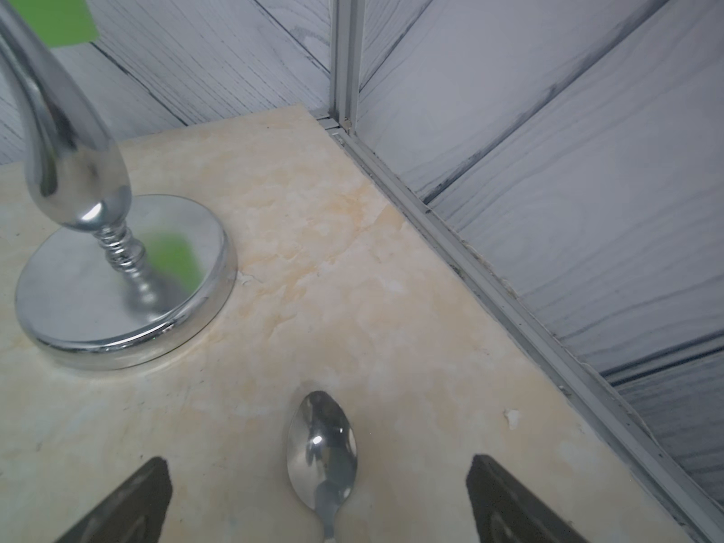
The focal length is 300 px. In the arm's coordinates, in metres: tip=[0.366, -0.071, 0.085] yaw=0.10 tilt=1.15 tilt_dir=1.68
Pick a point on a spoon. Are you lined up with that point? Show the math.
Spoon: pixel (321, 451)
Where the gripper would land, going straight down: (322, 490)
Error right in the image: about -0.001 m
Error up in the image: about 0.014 m
Image right, in the arm's axes = (cos(yaw), sin(yaw)) = (cos(0.10), sin(0.10)) = (0.995, 0.100)
Image up, in the arm's axes = (-sin(yaw), cos(yaw)) = (-0.100, 0.995)
Move = error right * image right + error up * image up = -0.001 * (0.995, 0.100) + 0.014 * (-0.100, 0.995) = (-0.002, 0.014) m
New position = tip + move = (0.366, -0.071) + (-0.002, 0.014) = (0.364, -0.057) m
Distance to move = sqrt((-0.002)^2 + 0.014^2) = 0.014 m
Lined up (within 0.02 m)? 0.014 < 0.02, so yes
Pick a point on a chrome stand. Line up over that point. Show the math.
Chrome stand: pixel (116, 301)
Where the gripper would land, going straight down: (322, 490)
Error right in the image: about -0.132 m
Error up in the image: about 0.093 m
Image right, in the arm's axes = (cos(yaw), sin(yaw)) = (cos(0.10), sin(0.10)) = (0.995, 0.100)
Image up, in the arm's axes = (-sin(yaw), cos(yaw)) = (-0.100, 0.995)
Move = error right * image right + error up * image up = -0.132 * (0.995, 0.100) + 0.093 * (-0.100, 0.995) = (-0.141, 0.079) m
New position = tip + move = (0.366, -0.071) + (-0.141, 0.079) = (0.225, 0.008) m
Distance to move = sqrt((-0.141)^2 + 0.079^2) = 0.162 m
Lined up to begin with (within 0.02 m)? 0.162 >= 0.02, so no
